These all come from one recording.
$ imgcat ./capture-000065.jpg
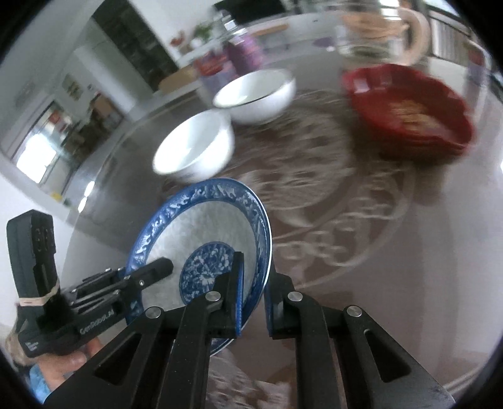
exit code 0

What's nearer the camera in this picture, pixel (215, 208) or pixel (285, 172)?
pixel (215, 208)

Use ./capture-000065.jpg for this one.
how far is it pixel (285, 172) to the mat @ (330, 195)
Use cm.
about 5.9 centimetres

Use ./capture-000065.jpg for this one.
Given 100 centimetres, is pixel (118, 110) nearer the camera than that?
no

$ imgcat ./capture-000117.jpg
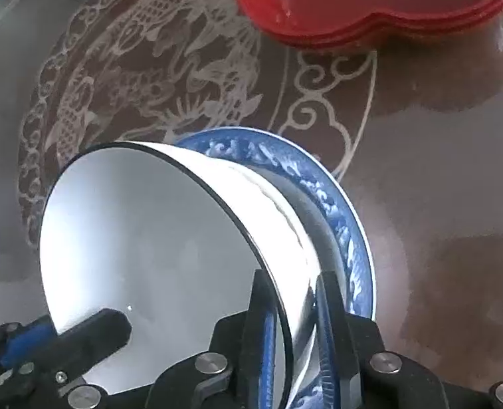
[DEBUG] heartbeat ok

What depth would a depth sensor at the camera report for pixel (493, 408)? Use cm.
about 6.2 centimetres

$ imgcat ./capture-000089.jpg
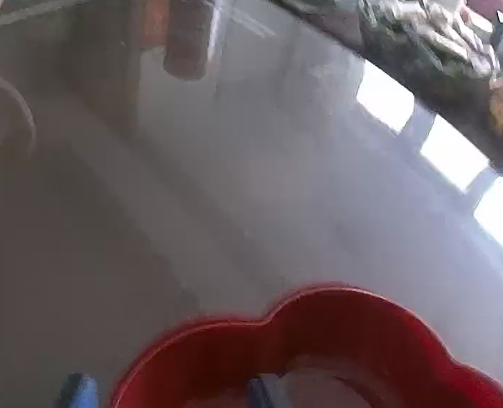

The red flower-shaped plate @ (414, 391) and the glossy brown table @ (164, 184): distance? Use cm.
about 18.7 centimetres

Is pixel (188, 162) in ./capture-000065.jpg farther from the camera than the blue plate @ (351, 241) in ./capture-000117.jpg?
yes

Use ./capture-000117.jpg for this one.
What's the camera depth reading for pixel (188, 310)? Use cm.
about 15.8 centimetres

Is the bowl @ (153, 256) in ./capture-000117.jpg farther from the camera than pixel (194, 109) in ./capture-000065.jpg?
no

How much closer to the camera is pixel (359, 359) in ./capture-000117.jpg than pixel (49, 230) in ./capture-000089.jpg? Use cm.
14.8 centimetres

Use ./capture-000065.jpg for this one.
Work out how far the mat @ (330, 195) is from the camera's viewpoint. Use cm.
about 18.1 centimetres

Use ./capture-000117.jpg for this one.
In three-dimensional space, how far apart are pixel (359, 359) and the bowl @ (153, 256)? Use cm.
about 10.1 centimetres

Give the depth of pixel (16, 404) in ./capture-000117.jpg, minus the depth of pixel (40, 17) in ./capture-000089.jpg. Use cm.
-28.1 centimetres

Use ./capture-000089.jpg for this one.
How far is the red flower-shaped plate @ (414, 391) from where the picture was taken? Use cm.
about 18.6 centimetres

